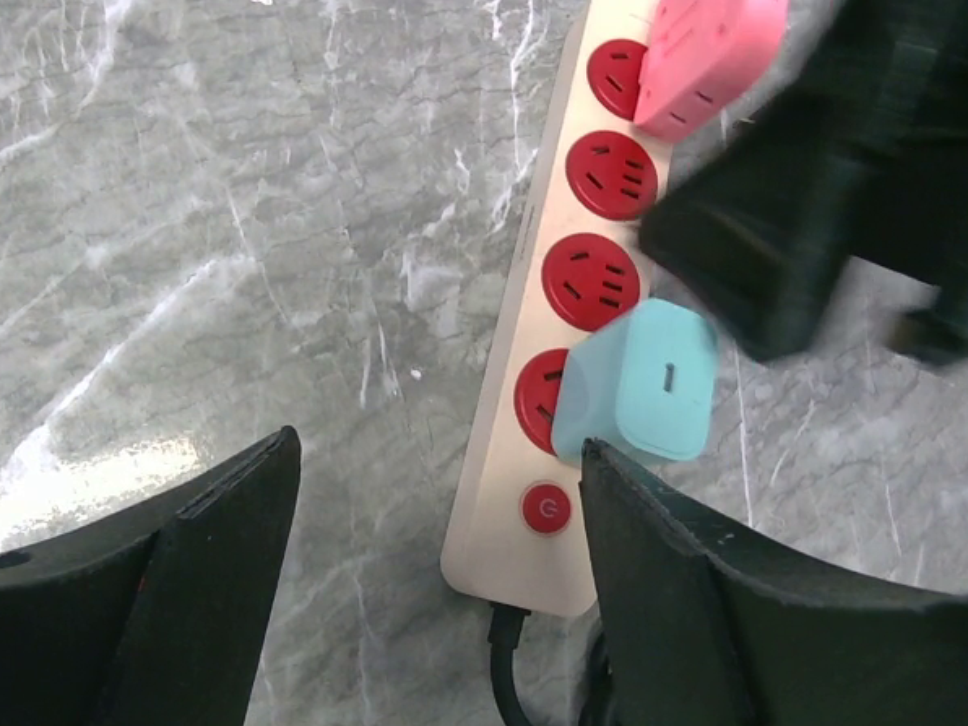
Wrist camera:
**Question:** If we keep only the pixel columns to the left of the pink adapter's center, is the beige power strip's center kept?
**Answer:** yes

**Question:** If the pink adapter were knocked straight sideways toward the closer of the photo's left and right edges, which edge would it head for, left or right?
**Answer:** right

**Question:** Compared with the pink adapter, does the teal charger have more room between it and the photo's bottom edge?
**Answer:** no

